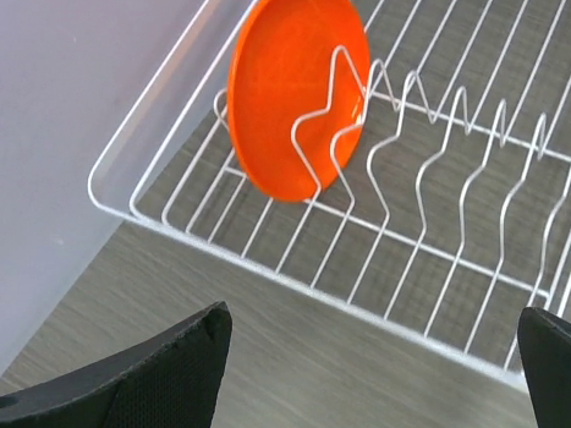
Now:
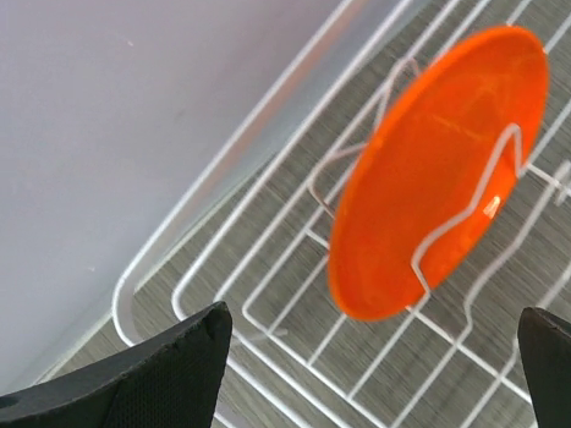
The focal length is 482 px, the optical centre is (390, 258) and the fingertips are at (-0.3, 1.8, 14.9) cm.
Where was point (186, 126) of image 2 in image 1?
[120, 109]
